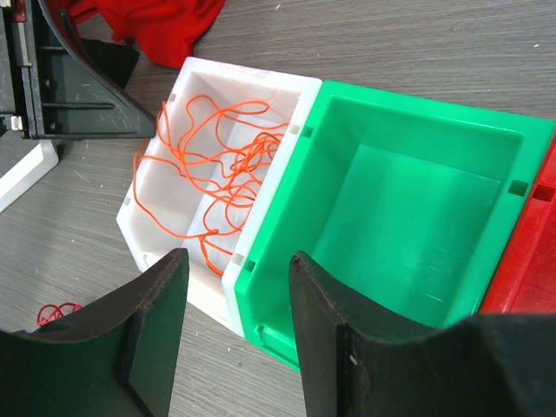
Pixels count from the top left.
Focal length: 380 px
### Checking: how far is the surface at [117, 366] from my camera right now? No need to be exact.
0.06 m

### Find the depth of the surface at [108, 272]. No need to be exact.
0.38 m

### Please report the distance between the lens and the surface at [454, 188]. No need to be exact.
0.26 m

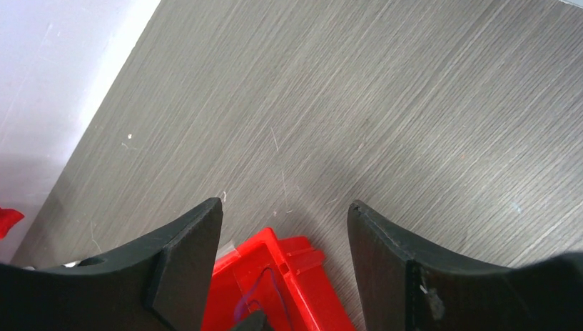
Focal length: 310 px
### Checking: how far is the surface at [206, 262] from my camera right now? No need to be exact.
0.12 m

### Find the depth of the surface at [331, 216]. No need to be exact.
0.30 m

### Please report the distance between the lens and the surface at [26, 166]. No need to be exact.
0.53 m

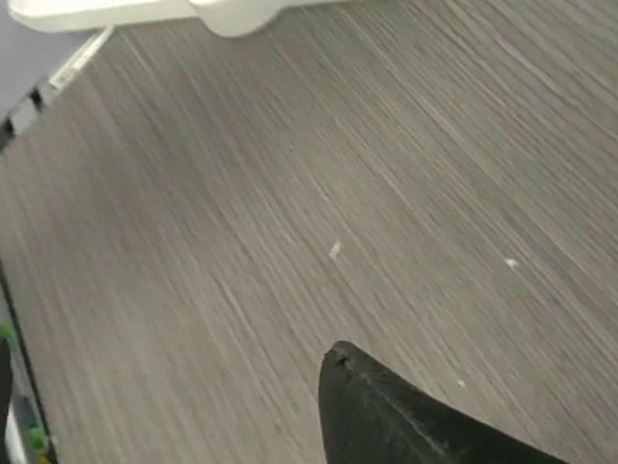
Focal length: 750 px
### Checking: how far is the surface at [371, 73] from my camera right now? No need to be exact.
0.34 m

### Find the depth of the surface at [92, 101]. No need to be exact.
0.43 m

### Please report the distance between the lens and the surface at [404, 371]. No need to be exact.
0.28 m

